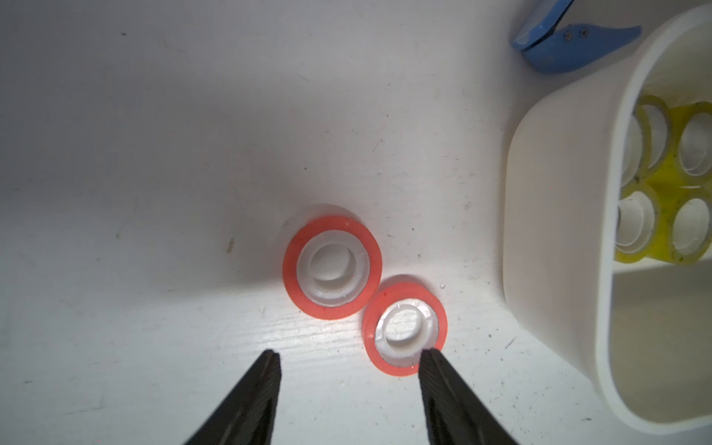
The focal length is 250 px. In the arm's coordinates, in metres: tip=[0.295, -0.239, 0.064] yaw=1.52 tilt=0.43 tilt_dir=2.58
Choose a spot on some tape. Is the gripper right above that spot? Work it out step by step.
Tape: at (332, 266)
Spot straight below the gripper: (335, 307)
Offset right in the picture ≈ 0.000 m
Offset up in the picture ≈ 0.020 m
Picture right, in the arm's axes = (cos(yaw), sin(yaw)) = (cos(1.52), sin(1.52)) = (0.051, 0.999)
Picture up, in the arm's axes = (-sin(yaw), cos(yaw)) = (-0.999, 0.051)
Move = offset right × picture right + offset up × picture up = 0.000 × (0.051, 0.999) + 0.020 × (-0.999, 0.051) = (-0.020, 0.001) m
Goal = tip + move = (0.295, -0.239) + (-0.020, 0.001) = (0.275, -0.238) m
Length of the move = √((-0.020)² + 0.001²) = 0.02002 m
Lined up (within 0.02 m)? 0.02002 ≥ 0.02, so no
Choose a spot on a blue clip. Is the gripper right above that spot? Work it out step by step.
Blue clip: at (557, 51)
Spot straight below the gripper: (335, 307)
Offset right in the picture ≈ 0.121 m
Offset up in the picture ≈ 0.129 m
Picture right, in the arm's axes = (cos(yaw), sin(yaw)) = (cos(1.52), sin(1.52)) = (0.051, 0.999)
Picture up, in the arm's axes = (-sin(yaw), cos(yaw)) = (-0.999, 0.051)
Move = offset right × picture right + offset up × picture up = 0.121 × (0.051, 0.999) + 0.129 × (-0.999, 0.051) = (-0.123, 0.127) m
Goal = tip + move = (0.295, -0.239) + (-0.123, 0.127) = (0.172, -0.112) m
Length of the move = √((-0.123)² + 0.127²) = 0.177 m
Lined up (within 0.02 m)? 0.177 ≥ 0.02, so no
